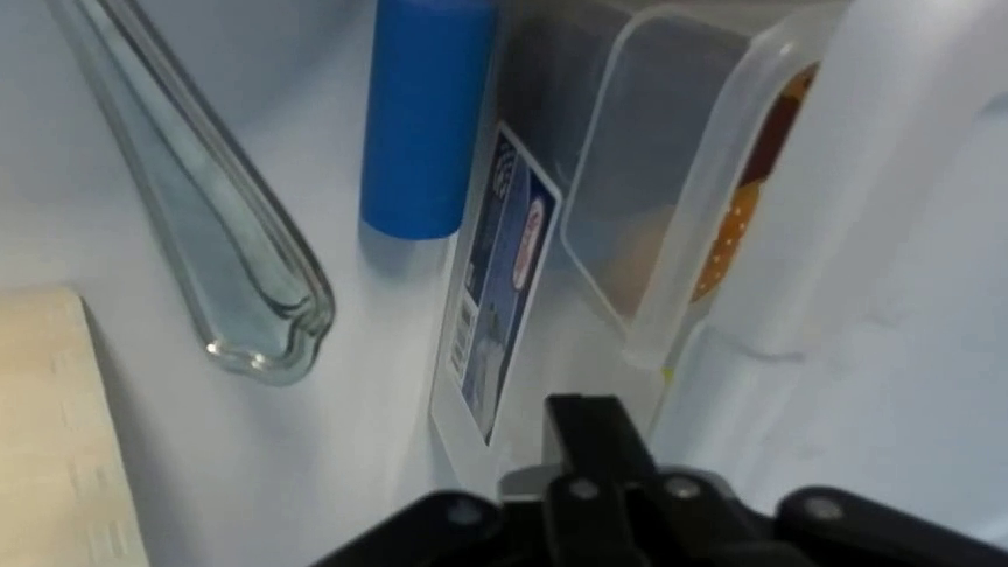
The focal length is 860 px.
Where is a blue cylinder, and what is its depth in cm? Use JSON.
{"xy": [431, 111], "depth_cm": 22.0}
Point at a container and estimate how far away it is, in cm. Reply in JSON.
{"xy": [664, 158], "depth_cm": 16.7}
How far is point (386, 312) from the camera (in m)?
0.287
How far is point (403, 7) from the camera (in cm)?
20.6
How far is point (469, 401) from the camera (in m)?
0.274
